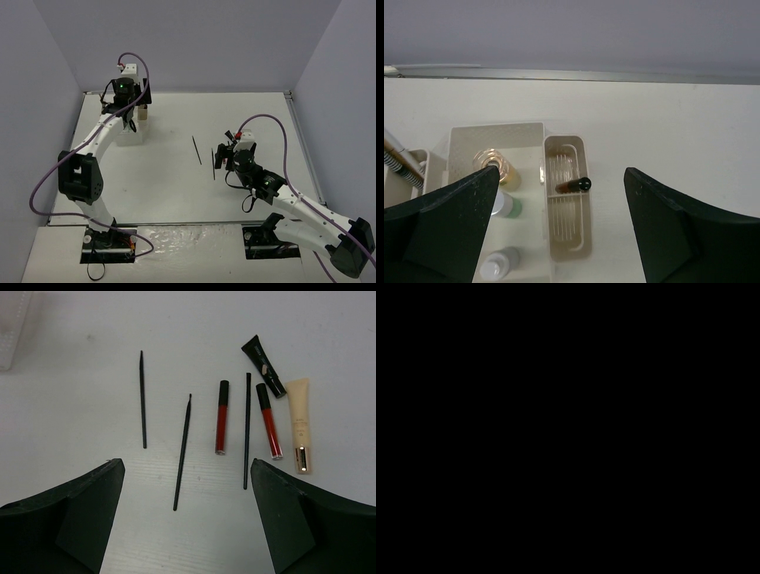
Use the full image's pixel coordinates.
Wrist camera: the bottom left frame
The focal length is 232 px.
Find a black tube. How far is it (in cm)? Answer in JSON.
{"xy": [263, 366], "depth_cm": 31.4}
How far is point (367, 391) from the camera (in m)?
0.299
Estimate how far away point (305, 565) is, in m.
0.080
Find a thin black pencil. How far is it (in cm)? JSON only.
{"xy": [142, 400], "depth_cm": 34.5}
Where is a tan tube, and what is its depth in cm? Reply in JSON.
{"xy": [300, 425], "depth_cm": 28.6}
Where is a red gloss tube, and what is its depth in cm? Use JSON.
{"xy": [221, 417], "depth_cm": 30.8}
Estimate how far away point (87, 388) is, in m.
0.368
